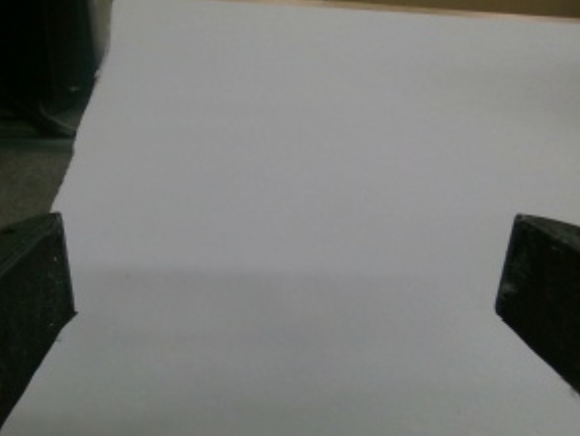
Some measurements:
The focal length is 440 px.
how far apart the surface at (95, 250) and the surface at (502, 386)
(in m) Best guess: 0.162 m.
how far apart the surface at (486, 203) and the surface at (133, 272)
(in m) Best guess: 0.178 m.
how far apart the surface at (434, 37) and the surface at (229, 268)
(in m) Best guess: 0.332 m.
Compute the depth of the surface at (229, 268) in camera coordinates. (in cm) 17.9 cm, roughly.
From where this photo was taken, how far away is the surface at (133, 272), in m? 0.169 m or so.
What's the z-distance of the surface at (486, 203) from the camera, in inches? Depth: 9.3 in.
